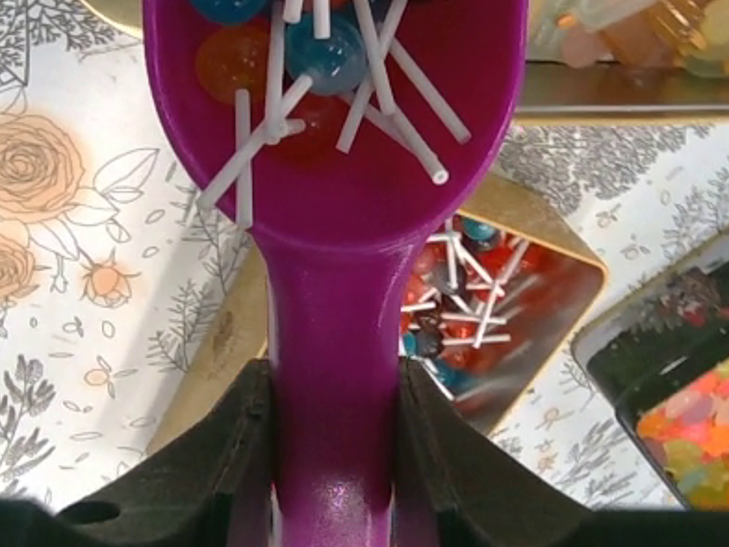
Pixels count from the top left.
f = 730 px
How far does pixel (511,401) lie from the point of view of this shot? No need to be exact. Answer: 12 in
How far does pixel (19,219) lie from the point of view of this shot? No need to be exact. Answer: 10 in
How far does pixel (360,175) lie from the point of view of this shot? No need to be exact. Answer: 5 in
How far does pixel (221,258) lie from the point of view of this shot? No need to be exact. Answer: 11 in
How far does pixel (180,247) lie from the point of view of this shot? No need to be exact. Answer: 11 in
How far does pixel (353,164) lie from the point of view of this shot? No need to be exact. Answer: 5 in
